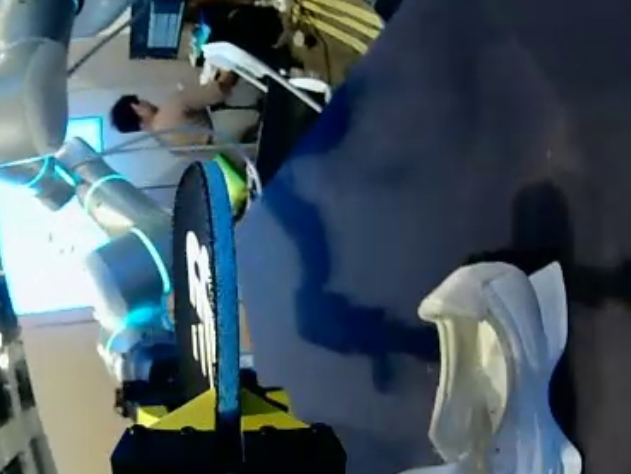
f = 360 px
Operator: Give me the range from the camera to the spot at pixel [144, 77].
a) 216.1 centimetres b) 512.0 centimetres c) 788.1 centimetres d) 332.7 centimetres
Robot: a
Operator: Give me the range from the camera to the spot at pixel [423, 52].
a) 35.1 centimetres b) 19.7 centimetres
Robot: a
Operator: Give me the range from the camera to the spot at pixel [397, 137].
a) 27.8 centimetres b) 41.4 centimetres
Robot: b
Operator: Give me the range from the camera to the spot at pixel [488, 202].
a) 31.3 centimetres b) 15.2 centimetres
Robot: a
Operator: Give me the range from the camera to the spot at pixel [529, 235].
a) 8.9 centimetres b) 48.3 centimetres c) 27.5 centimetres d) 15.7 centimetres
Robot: c
